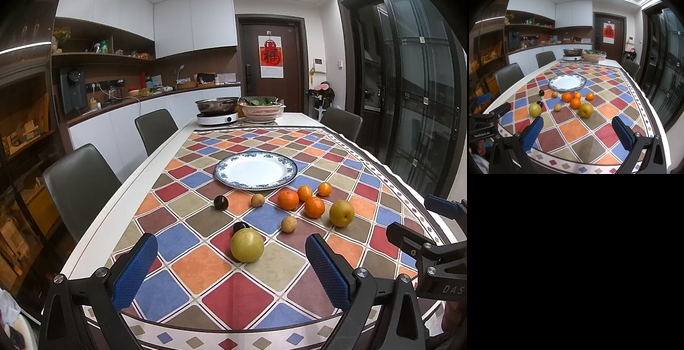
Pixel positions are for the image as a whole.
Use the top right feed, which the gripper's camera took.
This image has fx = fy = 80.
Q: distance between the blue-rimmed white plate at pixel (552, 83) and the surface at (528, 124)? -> 27.5 cm
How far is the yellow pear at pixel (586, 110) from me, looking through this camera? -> 25.0 cm
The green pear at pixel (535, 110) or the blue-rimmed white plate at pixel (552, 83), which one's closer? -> the green pear
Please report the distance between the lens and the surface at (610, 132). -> 21.7 cm
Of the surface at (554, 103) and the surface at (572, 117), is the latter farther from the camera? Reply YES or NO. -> NO
